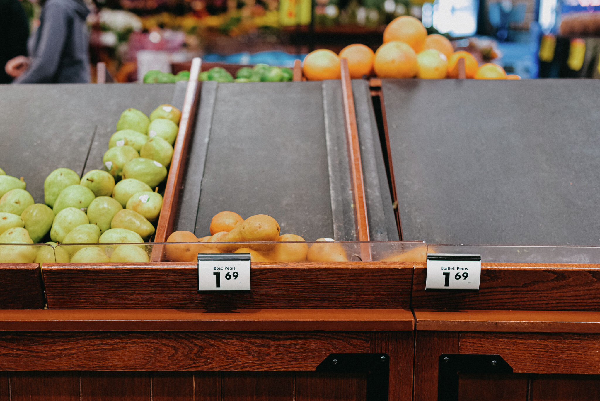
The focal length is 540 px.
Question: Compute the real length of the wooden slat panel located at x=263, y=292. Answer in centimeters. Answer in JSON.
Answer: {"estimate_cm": 54.8}

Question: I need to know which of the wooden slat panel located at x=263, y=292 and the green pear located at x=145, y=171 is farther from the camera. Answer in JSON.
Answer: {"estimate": "green pear"}

